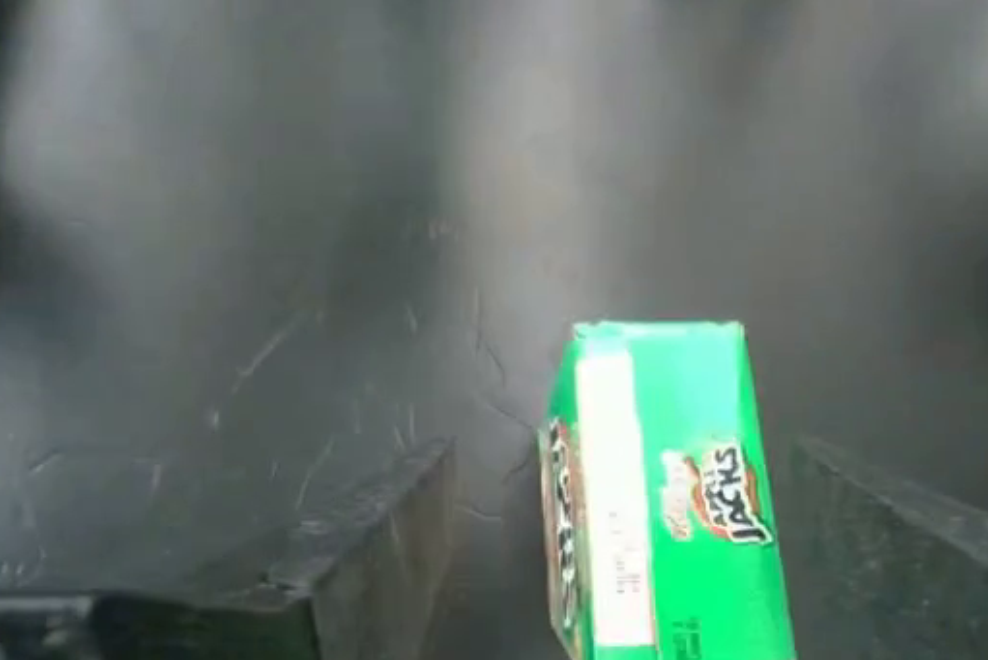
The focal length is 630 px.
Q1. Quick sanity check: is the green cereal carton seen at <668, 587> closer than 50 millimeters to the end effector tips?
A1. yep

